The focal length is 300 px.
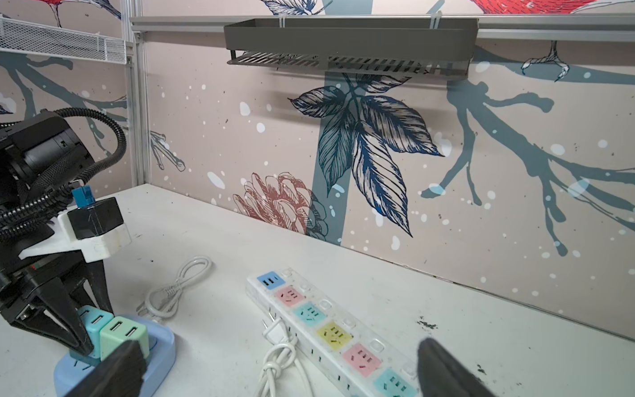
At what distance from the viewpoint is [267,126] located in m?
0.71

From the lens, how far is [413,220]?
64.6 cm

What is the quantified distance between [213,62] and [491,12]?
0.58m

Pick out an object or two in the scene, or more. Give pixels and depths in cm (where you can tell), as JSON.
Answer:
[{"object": "green plug", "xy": [124, 336]}, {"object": "teal plug", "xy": [97, 320], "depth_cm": 28.8}]

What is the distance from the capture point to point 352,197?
68.0 cm

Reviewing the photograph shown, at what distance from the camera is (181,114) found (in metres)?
0.79

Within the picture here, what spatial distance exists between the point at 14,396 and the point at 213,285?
0.25 meters

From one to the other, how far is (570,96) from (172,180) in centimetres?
89.8

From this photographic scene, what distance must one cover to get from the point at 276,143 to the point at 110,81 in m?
0.49

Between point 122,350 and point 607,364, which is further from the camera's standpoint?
point 607,364

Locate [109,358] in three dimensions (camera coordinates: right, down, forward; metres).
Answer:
(-0.058, 0.041, 0.079)

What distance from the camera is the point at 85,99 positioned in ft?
2.25

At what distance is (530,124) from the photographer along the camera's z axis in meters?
0.54

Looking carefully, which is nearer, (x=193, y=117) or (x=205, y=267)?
(x=205, y=267)

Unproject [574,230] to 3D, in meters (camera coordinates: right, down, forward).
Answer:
(0.417, 0.047, 0.557)

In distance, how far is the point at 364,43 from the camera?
1.422 feet

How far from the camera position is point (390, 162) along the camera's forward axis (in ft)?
2.08

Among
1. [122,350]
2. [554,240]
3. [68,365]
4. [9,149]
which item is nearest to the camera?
[122,350]
